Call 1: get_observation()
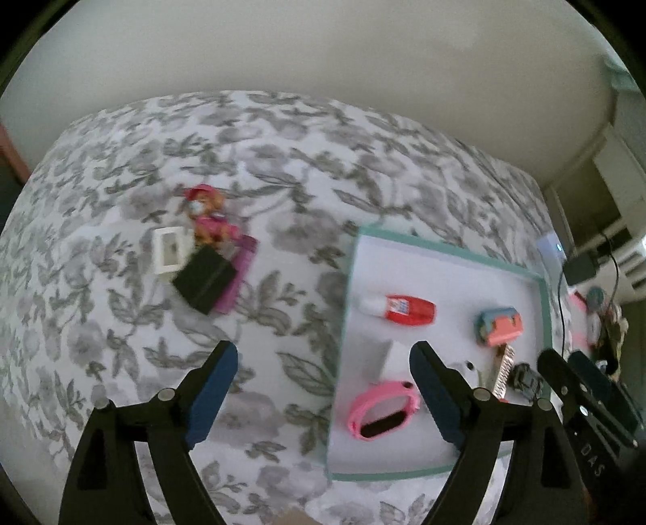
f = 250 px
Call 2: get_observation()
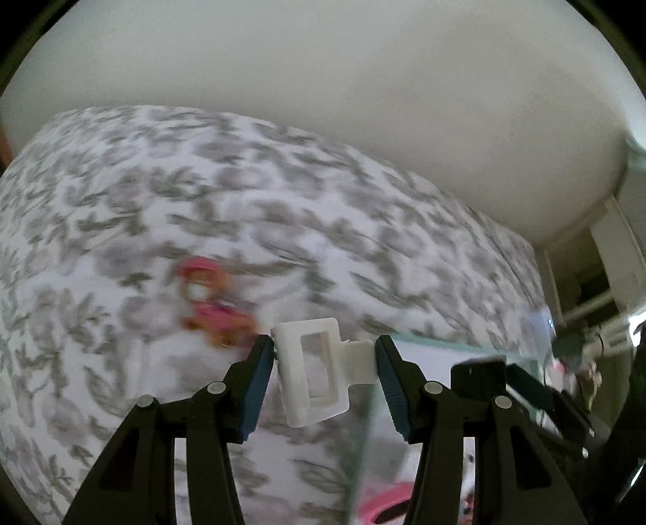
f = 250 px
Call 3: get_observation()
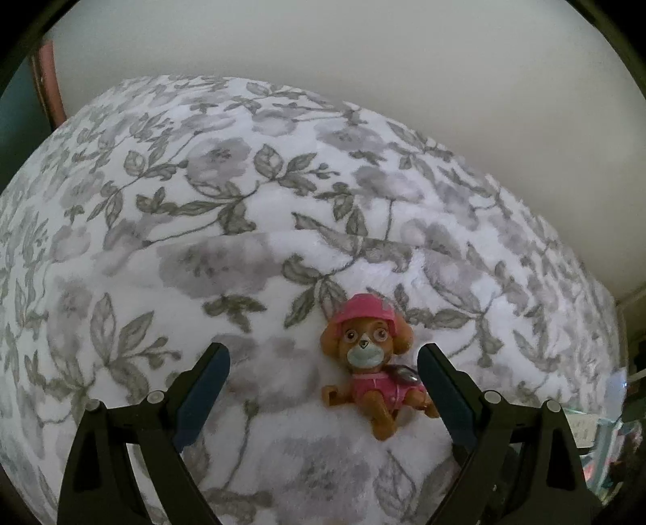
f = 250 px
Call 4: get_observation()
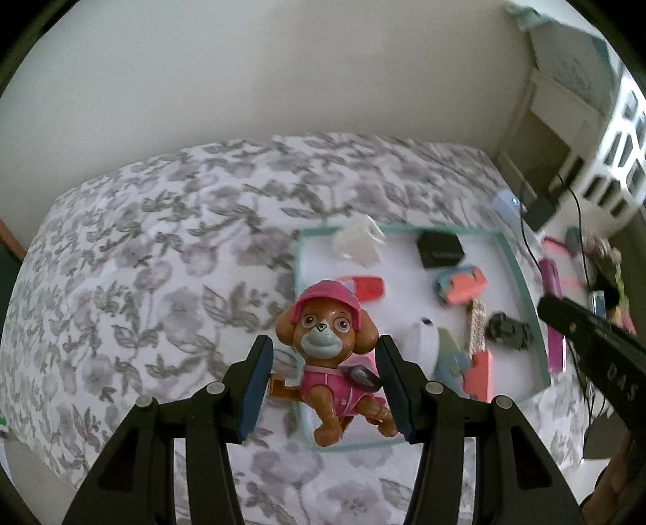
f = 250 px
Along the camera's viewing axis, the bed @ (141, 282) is 11 in out.
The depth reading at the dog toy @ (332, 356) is 4 in.
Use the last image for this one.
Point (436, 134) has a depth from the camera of 19 in.
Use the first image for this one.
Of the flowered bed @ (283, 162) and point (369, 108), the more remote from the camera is point (369, 108).
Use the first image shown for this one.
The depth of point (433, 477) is 7 in.
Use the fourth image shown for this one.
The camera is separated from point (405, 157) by 16 in.
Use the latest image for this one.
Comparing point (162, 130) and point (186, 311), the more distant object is point (162, 130).
